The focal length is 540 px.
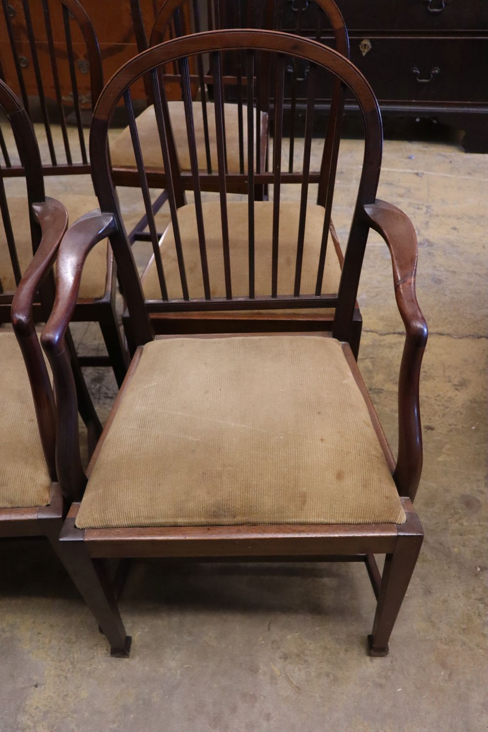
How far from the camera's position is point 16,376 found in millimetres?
1035

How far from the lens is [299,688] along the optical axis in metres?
1.07

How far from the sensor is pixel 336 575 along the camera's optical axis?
4.09 feet

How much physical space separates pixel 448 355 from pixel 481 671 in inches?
39.7

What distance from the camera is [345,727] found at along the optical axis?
3.33 feet

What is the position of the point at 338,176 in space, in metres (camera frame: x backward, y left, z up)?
(-2.89, -0.51, 1.01)

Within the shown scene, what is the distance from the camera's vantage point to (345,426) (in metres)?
0.90

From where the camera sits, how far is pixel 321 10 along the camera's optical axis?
4.17 ft

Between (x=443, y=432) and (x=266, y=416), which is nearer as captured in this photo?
(x=266, y=416)

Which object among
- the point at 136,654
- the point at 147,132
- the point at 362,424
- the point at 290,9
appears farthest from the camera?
the point at 290,9

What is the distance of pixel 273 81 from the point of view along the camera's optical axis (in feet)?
7.63

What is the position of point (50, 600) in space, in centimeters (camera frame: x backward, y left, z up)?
(-122, 43, -52)

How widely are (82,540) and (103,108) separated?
711mm

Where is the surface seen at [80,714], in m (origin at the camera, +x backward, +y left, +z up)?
(-1.04, 0.31, -0.67)

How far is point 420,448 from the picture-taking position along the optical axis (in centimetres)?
82

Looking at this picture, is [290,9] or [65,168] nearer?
[65,168]

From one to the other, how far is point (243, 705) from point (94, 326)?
137 centimetres

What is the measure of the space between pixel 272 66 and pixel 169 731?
1989 mm

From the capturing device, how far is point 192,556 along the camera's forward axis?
2.89 feet

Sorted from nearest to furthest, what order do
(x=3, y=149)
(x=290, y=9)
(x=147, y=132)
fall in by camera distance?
(x=3, y=149)
(x=147, y=132)
(x=290, y=9)

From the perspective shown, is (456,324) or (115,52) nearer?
(456,324)

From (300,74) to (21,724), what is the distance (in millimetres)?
3161

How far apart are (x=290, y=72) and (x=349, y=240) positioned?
240 cm
